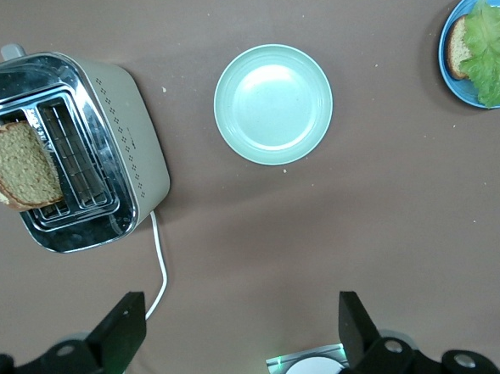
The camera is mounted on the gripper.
Looking at the image, how far left or right of the fingertips is the toaster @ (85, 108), in cm? Roughly is fine.
Answer: left by 21cm
The gripper must shift which way to line up with the bread slice @ (25, 182), left or right?
Answer: left
distance gripper fingertips→the blue plate @ (273, 100), in cm? Roughly is fine.
Answer: 44cm
The bread slice @ (25, 182): still ahead of the fingertips after they advance 10cm in the direction they face?
Answer: yes
How far must I push the gripper forward so the fingertips line up with the toaster, in cm? Roughly is fine.
Answer: 24cm
